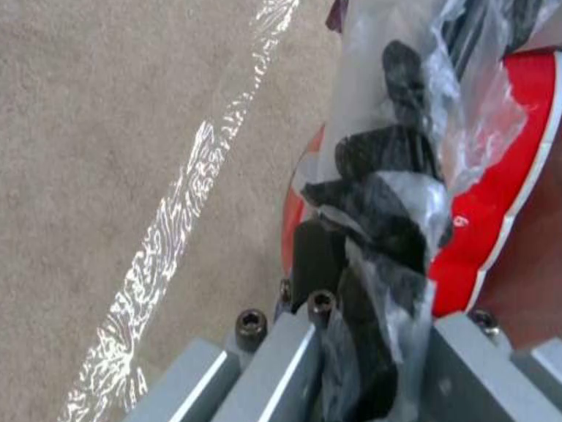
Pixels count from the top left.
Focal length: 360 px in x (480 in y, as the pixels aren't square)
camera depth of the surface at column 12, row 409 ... 36.7 cm.
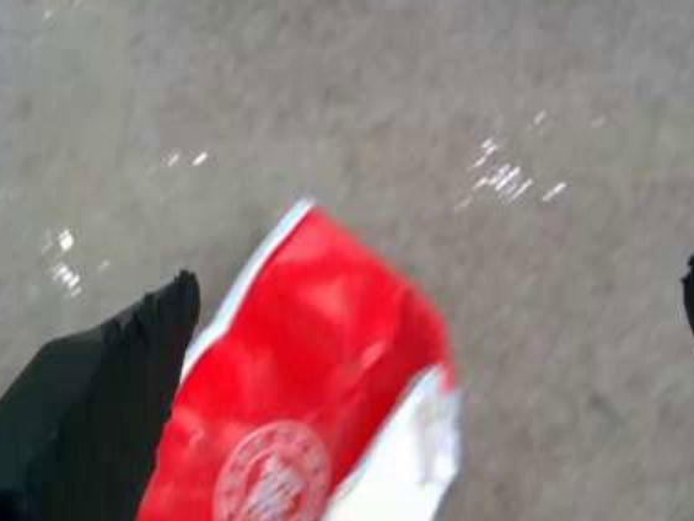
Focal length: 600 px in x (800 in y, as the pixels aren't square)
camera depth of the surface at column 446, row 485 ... 21.8 cm.
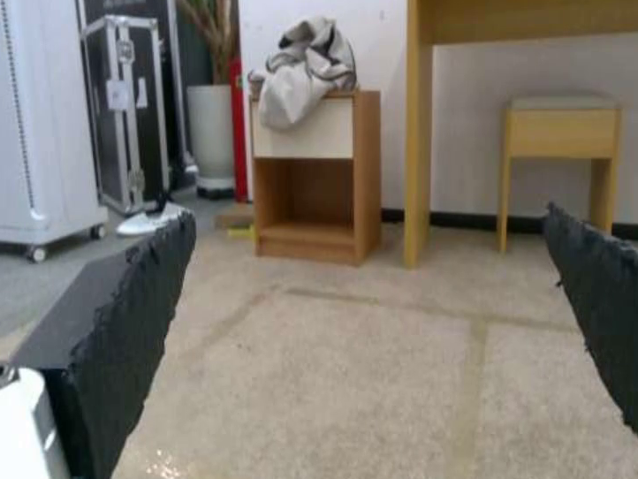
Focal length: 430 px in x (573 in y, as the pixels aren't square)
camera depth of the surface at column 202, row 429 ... 77.4 cm.
